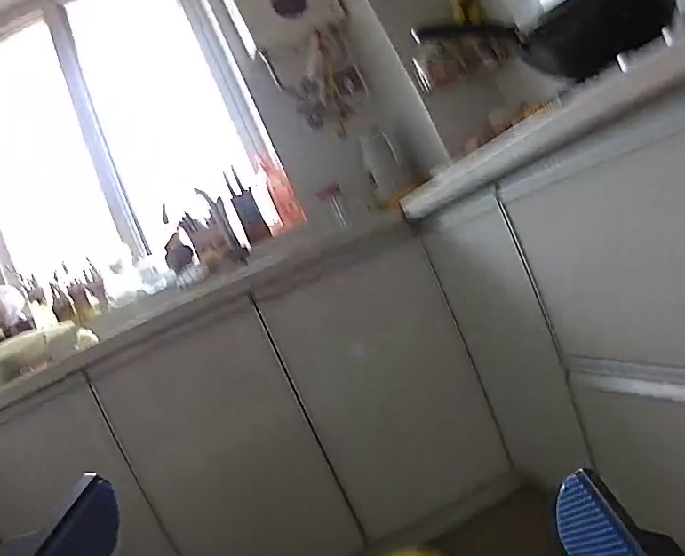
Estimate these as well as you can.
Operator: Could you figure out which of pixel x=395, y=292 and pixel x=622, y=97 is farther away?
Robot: pixel x=395, y=292
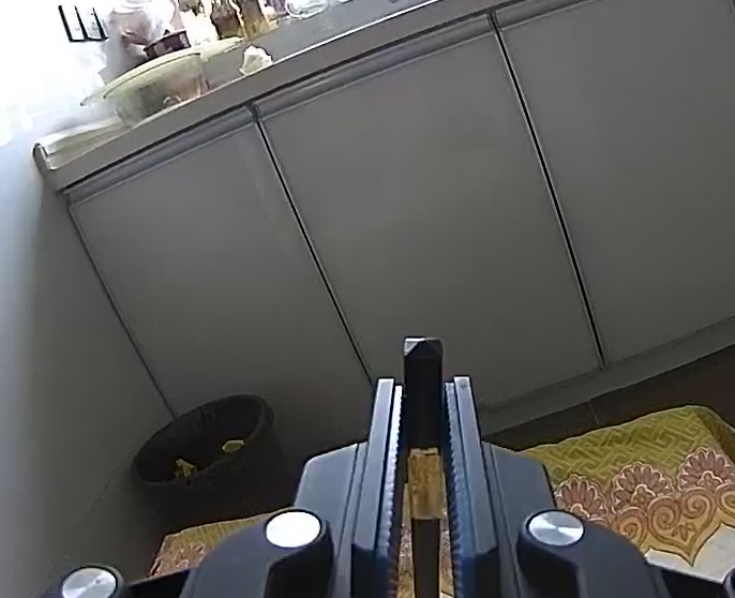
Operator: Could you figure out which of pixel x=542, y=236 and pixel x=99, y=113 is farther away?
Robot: pixel x=99, y=113
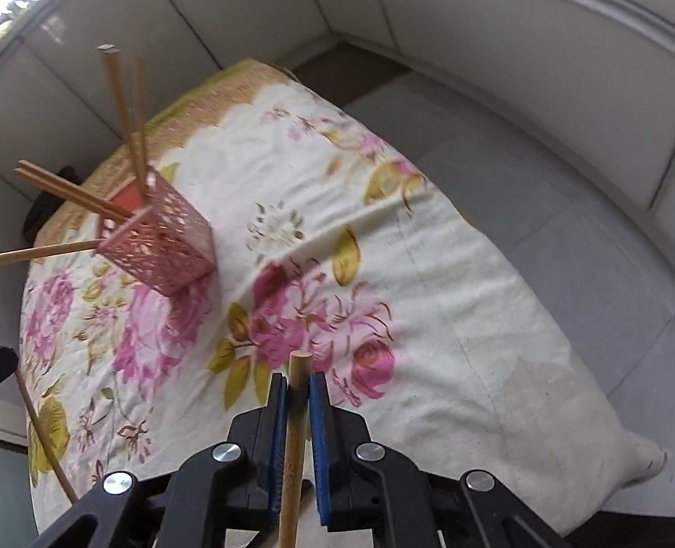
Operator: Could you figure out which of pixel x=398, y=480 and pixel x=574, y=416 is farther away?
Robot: pixel x=574, y=416
